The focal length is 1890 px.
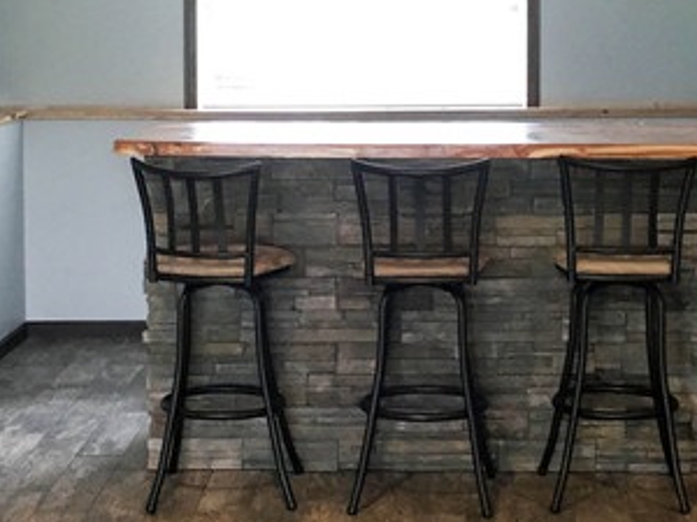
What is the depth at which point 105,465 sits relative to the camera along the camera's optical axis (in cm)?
580

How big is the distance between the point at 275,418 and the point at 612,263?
1059mm

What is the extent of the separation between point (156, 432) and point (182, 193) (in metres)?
0.73

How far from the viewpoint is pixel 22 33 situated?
790 centimetres

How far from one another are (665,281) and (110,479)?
175cm

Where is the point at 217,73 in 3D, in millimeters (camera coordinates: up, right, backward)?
(793, -553, -7947)

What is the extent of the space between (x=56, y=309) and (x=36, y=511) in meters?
2.88

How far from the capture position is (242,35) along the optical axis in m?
7.91

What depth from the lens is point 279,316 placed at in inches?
223

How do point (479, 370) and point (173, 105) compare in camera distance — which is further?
point (173, 105)

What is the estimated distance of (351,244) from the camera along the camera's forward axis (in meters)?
5.64

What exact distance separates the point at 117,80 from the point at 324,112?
34.9 inches

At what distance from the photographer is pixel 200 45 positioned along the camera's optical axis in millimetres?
7935

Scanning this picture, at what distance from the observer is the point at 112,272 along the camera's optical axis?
8029 millimetres

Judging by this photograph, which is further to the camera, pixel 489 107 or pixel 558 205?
pixel 489 107

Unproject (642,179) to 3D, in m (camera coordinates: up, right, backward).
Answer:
(0.24, 0.87, -5.57)

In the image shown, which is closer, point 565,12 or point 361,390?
point 361,390

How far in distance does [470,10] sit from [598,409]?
272cm

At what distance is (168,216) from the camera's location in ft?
16.9

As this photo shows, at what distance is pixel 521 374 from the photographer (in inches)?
222

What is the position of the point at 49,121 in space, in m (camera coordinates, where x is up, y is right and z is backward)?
(0.59, -1.26, -7.96)
